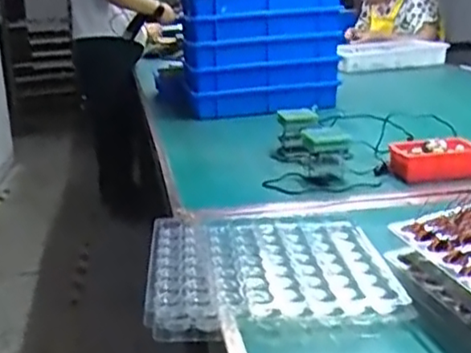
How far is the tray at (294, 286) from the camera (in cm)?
84.1
